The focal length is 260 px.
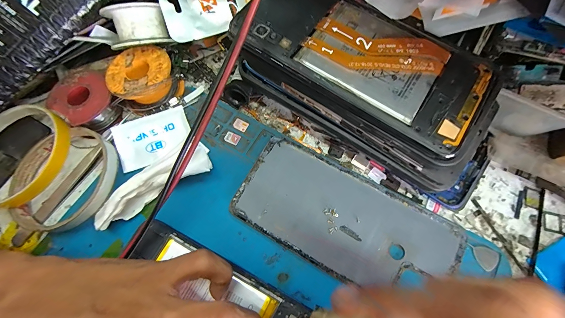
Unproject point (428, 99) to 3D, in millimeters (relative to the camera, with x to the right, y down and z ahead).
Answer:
(84, -34, 149)

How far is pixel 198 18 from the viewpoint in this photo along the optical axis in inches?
8.37

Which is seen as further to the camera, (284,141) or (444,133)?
(284,141)

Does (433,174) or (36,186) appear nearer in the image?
(433,174)

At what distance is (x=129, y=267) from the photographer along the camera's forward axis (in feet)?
0.482

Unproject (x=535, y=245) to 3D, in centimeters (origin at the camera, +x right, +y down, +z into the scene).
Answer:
(17.5, 6.0, 17.8)

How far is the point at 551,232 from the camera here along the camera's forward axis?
0.596ft

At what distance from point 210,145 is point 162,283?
4.30 inches

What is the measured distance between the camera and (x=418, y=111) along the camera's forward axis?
14.6cm

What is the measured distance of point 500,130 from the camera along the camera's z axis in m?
0.210

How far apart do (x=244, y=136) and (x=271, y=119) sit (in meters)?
0.028

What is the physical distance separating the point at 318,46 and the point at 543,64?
0.511 ft

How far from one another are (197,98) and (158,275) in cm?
14.8

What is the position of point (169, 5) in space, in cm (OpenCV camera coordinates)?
(-9.1, -12.3, 20.7)

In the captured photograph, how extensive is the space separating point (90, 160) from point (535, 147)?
354 millimetres

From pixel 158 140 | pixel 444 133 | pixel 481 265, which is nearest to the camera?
pixel 444 133

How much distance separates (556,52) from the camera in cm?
16.2

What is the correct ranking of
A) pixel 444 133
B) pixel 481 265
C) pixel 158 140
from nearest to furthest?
pixel 444 133
pixel 481 265
pixel 158 140

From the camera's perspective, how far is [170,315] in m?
0.123

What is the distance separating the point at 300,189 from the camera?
0.197 metres

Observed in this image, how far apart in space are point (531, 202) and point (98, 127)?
34.4cm

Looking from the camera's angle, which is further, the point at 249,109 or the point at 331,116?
the point at 249,109

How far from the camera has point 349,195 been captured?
0.192m
